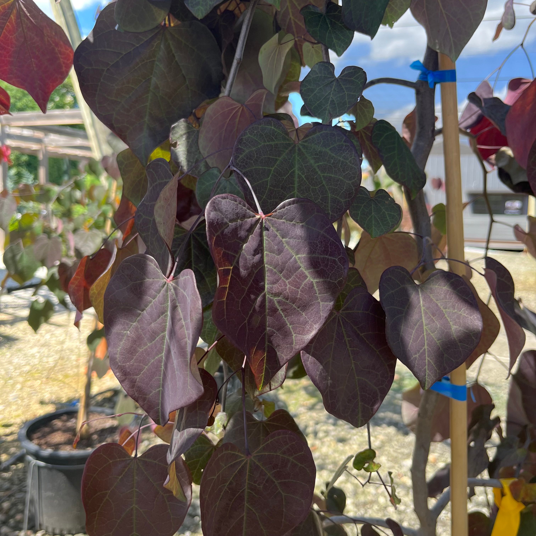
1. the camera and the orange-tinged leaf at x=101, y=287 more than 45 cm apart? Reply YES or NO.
YES
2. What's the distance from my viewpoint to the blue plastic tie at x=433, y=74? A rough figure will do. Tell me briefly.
Roughly 62 cm.
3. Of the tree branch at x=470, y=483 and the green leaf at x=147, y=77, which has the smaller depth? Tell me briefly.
The green leaf is closer to the camera.
